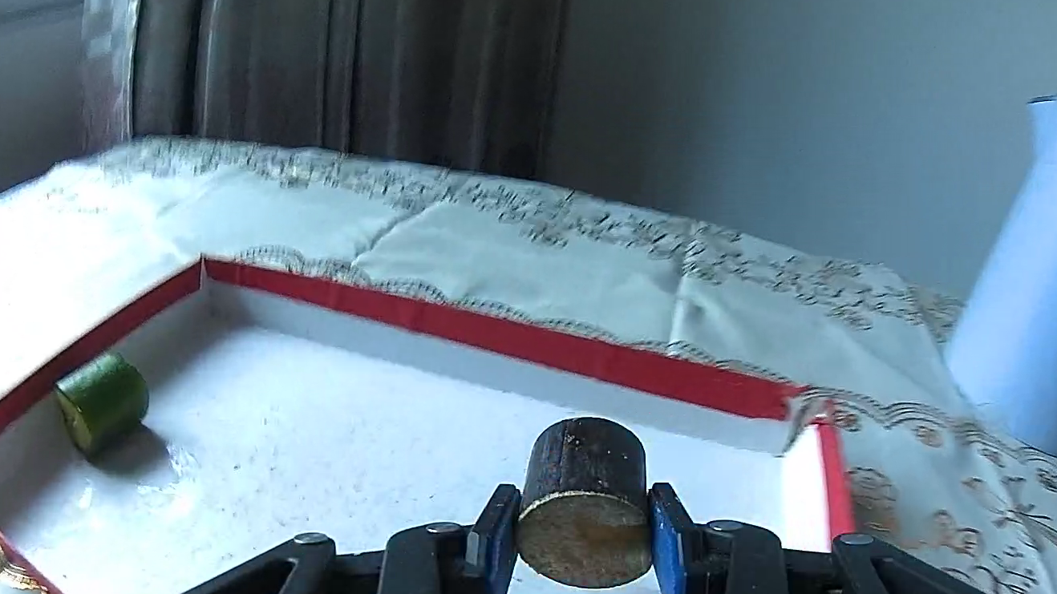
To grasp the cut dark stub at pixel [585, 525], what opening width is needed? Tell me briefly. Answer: I'd put it at 0.025 meters.
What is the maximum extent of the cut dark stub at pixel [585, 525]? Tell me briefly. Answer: About 0.039 meters.
